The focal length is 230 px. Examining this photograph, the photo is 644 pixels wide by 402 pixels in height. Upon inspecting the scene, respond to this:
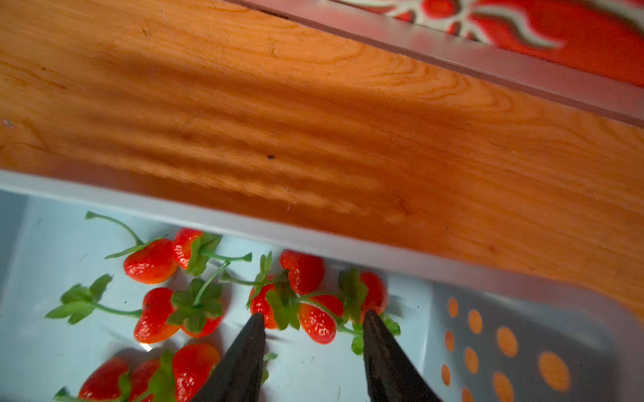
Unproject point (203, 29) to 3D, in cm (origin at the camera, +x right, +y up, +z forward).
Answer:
(-8.4, 11.6, 16.7)

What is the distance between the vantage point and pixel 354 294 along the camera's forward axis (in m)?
0.129

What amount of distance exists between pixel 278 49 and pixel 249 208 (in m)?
0.107

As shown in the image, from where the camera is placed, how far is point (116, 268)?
5.73 inches

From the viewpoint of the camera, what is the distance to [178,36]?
0.168 meters

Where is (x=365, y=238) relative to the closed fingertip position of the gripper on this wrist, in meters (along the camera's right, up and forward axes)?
(0.030, 0.027, 0.043)

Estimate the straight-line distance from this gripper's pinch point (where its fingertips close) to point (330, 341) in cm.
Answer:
3.9

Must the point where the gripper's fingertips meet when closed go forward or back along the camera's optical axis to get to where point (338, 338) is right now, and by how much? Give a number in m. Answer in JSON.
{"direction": "forward", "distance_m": 0.035}

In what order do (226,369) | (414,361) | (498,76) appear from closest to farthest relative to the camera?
(226,369)
(414,361)
(498,76)

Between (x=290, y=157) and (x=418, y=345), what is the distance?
0.129 metres

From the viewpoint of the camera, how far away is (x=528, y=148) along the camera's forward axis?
13.9 cm

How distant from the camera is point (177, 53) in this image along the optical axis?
0.166 m

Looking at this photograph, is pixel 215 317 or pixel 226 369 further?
pixel 215 317

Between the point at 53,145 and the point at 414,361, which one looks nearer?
the point at 414,361

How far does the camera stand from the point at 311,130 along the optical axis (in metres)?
0.150

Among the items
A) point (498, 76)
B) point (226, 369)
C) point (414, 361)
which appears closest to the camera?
point (226, 369)

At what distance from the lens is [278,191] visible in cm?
14.7

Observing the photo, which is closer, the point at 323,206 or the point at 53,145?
the point at 323,206

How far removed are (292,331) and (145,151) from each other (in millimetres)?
150

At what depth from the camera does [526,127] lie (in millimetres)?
141

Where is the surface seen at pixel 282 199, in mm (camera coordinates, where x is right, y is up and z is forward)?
(-22, -2, 146)

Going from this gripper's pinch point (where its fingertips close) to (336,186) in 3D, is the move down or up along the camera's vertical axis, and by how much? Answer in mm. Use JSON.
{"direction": "up", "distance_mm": 57}

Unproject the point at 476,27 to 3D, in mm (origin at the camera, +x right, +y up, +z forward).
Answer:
(110, 108, 154)

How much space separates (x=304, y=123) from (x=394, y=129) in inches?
2.33

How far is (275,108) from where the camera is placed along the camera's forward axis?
0.154 metres

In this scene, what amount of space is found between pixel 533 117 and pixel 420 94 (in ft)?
0.228

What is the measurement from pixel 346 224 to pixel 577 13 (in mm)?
178
